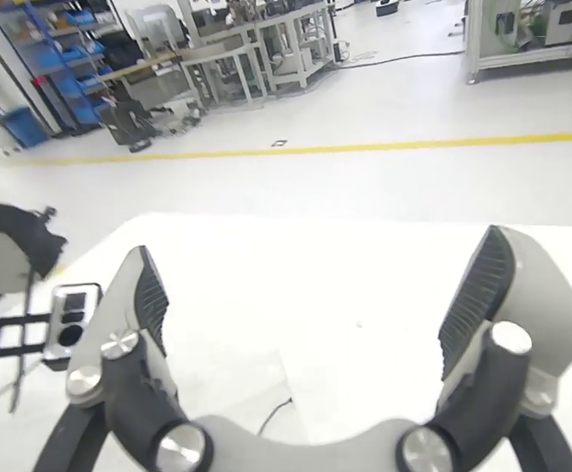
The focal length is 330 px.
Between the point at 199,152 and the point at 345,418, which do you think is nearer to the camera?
the point at 345,418

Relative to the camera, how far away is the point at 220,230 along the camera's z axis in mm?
562

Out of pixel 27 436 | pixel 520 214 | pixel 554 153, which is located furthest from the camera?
pixel 554 153

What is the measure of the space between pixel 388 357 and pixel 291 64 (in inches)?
158.79

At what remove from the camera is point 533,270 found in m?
0.073

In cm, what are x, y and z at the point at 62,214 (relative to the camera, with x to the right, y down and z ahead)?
(-175.1, -18.0, 267.4)

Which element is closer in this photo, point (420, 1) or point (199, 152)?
point (199, 152)

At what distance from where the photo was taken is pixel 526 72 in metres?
2.468

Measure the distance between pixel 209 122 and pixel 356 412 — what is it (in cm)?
388.9

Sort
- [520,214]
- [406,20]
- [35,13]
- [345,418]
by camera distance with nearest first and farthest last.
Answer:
[345,418]
[520,214]
[35,13]
[406,20]

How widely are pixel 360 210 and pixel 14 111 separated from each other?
514.3cm

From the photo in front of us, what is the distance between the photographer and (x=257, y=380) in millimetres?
318

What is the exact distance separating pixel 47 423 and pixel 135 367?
371mm

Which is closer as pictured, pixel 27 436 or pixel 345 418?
pixel 345 418

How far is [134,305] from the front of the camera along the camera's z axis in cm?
9.4

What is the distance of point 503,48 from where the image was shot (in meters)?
2.400

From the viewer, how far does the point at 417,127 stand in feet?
7.326

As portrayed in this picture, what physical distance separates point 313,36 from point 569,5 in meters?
2.570

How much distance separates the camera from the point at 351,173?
6.522ft

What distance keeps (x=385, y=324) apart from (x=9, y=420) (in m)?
0.401

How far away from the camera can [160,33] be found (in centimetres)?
386.0

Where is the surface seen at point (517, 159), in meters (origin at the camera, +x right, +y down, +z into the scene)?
(1.247, -0.415, 1.632)

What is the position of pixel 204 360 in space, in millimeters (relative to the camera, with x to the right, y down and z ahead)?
(-84, 131, 353)
